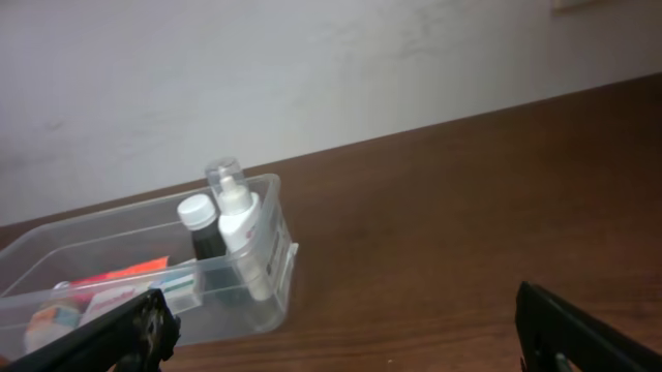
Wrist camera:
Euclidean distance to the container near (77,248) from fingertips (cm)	44.6
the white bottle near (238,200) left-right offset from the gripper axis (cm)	left by 8.1
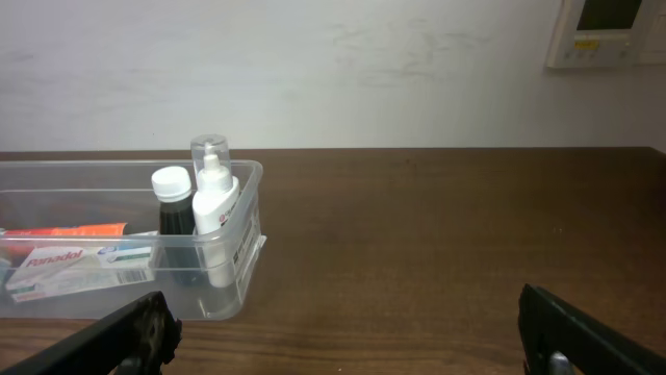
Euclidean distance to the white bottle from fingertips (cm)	22.2
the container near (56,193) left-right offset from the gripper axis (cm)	left by 31.1
